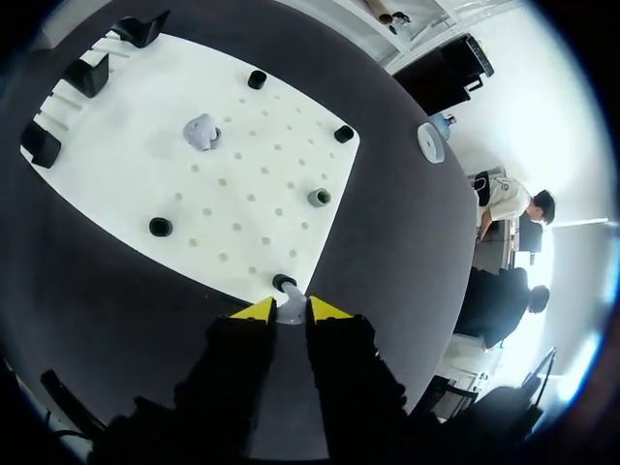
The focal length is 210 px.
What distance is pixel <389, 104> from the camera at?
0.207 m

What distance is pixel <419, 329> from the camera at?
0.213 m

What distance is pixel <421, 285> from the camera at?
0.211 m

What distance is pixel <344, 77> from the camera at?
0.177 m

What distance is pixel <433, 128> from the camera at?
0.234 m

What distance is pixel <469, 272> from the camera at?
0.305 m

